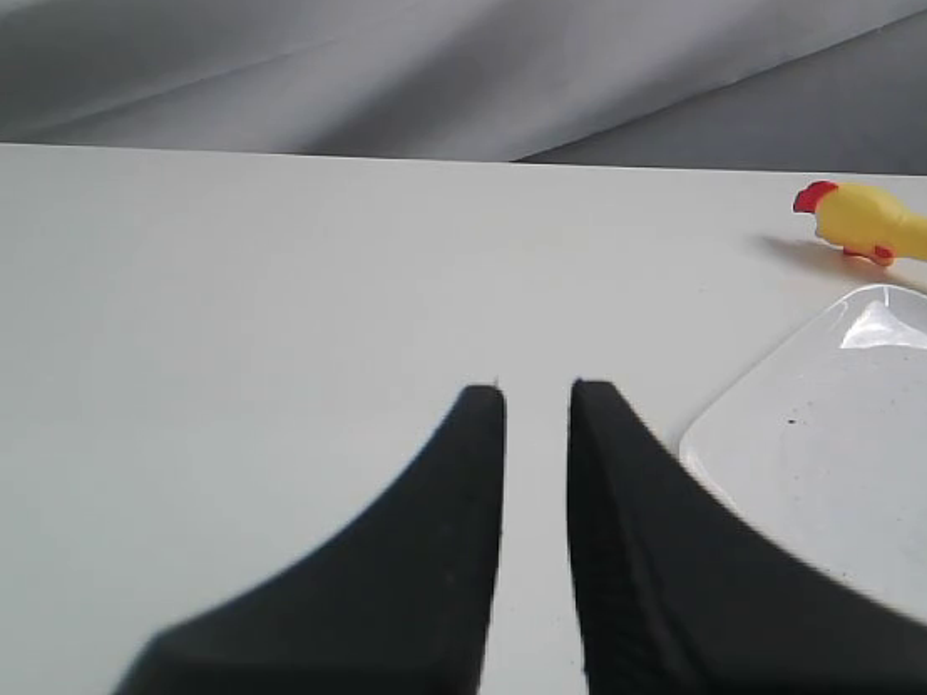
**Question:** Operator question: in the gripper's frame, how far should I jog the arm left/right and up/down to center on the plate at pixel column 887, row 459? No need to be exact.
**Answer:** right by 6 in, down by 6 in

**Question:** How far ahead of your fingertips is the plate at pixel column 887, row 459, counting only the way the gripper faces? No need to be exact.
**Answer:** roughly 9 in

